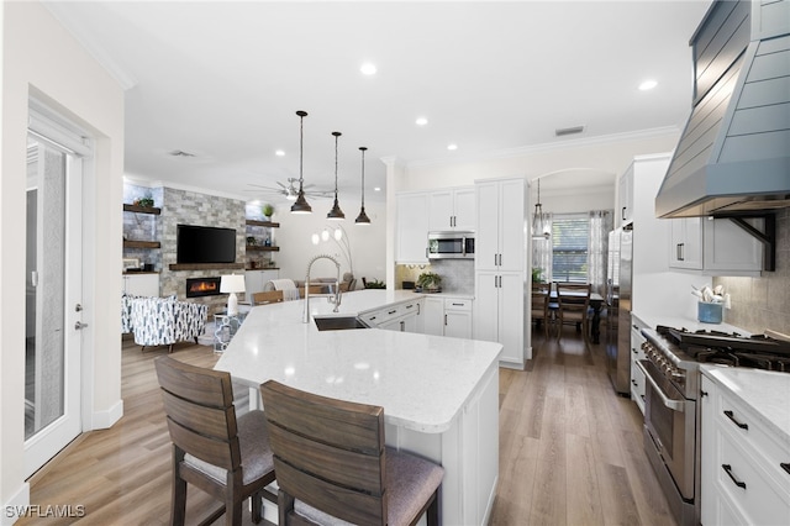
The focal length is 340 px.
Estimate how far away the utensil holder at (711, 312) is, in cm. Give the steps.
Endpoints: (697, 312), (723, 312)
Real span ~ 20.0 cm
Span in pixels = 723 - 697 = 26 px
Depth = focal length * real span / span in pixels = 340 * 20.0 / 26 = 261.5 cm
